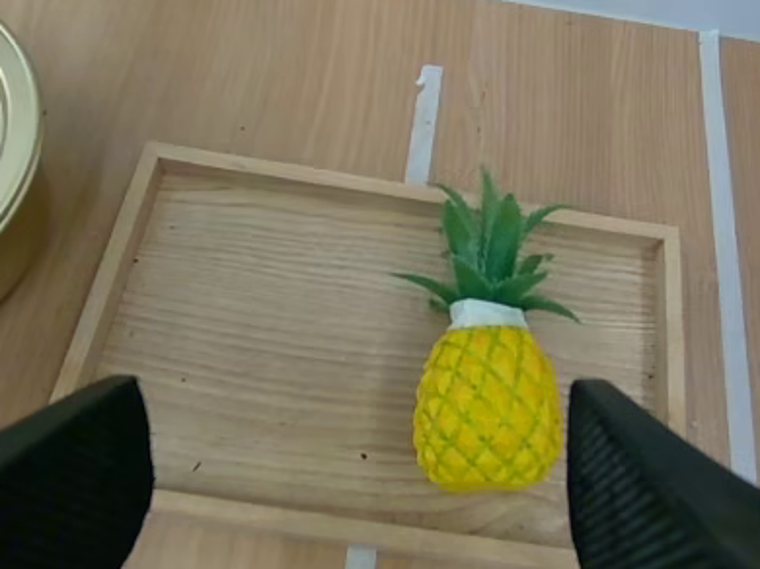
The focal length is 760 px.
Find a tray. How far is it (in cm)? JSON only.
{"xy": [271, 338], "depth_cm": 33.4}
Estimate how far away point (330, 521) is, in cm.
28.8
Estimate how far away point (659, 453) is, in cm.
8.7
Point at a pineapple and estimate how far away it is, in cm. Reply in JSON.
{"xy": [488, 429], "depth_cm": 26.9}
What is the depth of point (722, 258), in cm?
38.7
